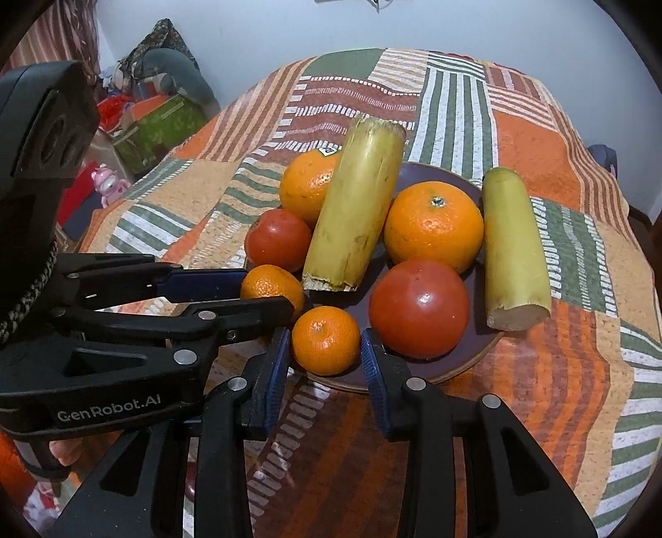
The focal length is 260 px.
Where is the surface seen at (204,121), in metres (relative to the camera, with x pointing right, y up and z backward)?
(-0.730, 0.938, -1.246)

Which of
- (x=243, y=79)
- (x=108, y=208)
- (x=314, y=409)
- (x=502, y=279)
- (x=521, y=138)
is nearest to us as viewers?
(x=502, y=279)

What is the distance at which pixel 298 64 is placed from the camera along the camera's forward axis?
1.112 feet

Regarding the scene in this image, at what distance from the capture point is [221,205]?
0.239 metres

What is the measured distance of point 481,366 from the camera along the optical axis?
10.6 centimetres

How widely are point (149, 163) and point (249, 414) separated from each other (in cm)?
153.9

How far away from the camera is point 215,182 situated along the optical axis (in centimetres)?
30.2

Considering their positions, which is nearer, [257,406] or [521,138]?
[257,406]

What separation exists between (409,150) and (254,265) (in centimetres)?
21.4

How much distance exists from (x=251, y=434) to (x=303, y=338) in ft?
0.179

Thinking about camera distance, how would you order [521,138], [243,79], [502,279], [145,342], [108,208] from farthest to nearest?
[243,79] → [108,208] → [521,138] → [502,279] → [145,342]

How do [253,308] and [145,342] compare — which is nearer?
[145,342]

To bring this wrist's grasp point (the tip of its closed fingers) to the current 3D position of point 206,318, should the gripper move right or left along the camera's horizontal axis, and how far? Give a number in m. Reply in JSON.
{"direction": "left", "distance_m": 0.043}

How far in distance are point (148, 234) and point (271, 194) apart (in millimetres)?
157

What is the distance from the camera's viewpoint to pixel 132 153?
1024 millimetres

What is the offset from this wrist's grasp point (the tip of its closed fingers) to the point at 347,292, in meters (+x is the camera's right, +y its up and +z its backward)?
(0.014, 0.025, -0.033)

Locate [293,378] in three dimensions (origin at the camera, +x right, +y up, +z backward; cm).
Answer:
(-1.7, -5.7, -13.2)

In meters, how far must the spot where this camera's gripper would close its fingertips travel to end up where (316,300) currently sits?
0.039

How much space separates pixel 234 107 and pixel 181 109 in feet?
3.749

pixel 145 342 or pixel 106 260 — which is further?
pixel 106 260

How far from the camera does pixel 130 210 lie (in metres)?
0.255

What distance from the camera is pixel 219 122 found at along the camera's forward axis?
35.3 centimetres

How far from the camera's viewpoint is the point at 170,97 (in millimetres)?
971

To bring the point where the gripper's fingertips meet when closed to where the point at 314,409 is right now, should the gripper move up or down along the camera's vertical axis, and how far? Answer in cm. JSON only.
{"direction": "down", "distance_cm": 3.4}

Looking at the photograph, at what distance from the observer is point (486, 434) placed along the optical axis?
5.0 cm

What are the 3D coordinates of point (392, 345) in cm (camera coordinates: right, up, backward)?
(3.2, -3.3, -11.4)

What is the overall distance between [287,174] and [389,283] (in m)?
0.117
